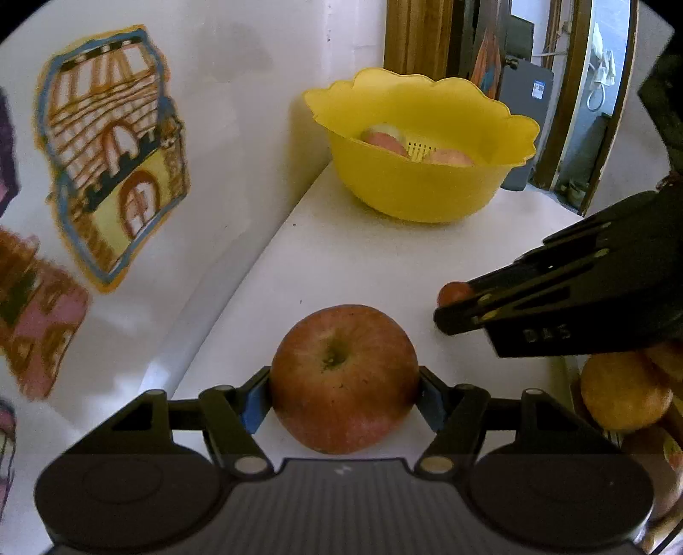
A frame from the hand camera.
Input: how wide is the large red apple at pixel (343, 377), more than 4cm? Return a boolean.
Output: True
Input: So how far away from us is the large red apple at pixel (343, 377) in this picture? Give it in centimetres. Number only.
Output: 11.8
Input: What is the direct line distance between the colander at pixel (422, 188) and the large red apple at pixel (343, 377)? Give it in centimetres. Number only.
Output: 16.4
